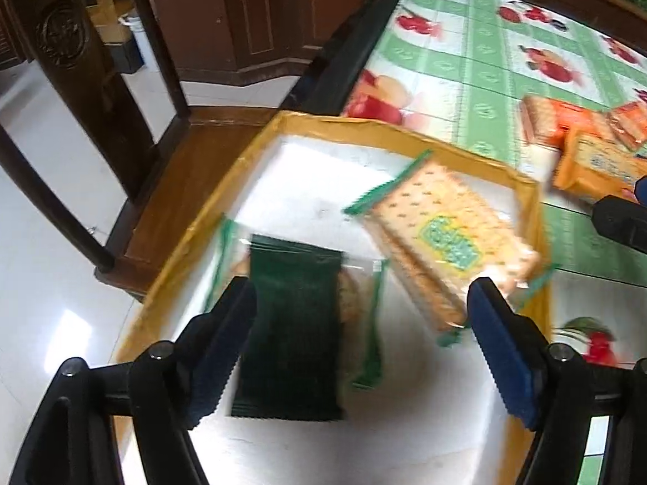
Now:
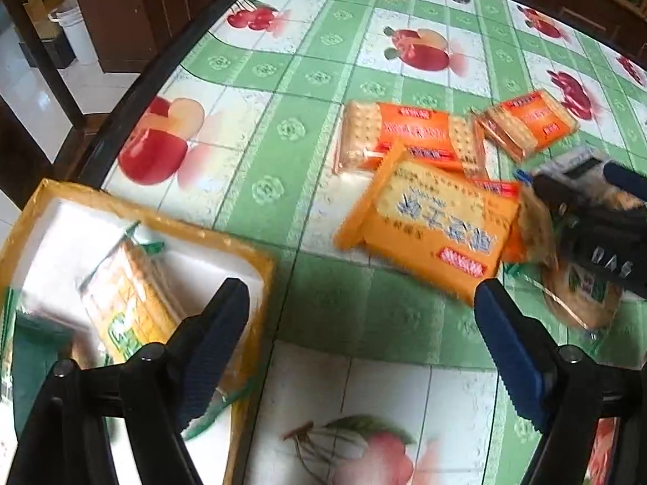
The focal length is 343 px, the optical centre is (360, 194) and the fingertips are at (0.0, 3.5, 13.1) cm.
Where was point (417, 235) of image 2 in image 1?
[606, 178]
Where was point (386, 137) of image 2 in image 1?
[561, 121]
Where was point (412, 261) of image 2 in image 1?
[607, 195]
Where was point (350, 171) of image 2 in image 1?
[538, 144]
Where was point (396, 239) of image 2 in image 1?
[595, 180]
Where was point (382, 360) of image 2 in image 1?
[587, 275]
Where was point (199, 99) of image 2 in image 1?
[400, 79]
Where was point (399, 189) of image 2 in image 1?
[586, 151]
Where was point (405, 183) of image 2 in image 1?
[588, 147]
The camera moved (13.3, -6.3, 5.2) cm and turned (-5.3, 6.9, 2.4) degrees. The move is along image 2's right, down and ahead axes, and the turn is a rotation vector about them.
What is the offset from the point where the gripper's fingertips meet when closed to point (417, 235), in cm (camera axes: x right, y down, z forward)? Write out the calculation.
Match in image 1: (606, 178)
Lens distortion: too large to triangulate
Estimated depth ~ 18.5 cm
Right of the camera = (x - centre x) * depth / focal length = (417 - 360) * 18.5 / 343 = 3.1 cm
Down from the camera = (y - centre y) * depth / focal length = (235 - 194) * 18.5 / 343 = 2.2 cm
From the fingertips = (right, down, depth) - fingertips = (3.1, 2.2, 18.5) - (0.0, 3.5, 13.1) = (3.1, -1.3, 5.4) cm
Between the fingers? no
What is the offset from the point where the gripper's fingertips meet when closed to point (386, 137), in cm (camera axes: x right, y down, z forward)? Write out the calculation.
Match in image 1: (561, 121)
Lens distortion: too large to triangulate
Estimated depth ~ 24.1 cm
Right of the camera = (x - centre x) * depth / focal length = (386 - 360) * 24.1 / 343 = 1.8 cm
Down from the camera = (y - centre y) * depth / focal length = (137 - 194) * 24.1 / 343 = -4.0 cm
From the fingertips = (right, down, depth) - fingertips = (1.8, -4.0, 24.1) - (0.0, 3.5, 13.1) = (1.8, -7.5, 11.0) cm
Between the fingers? no
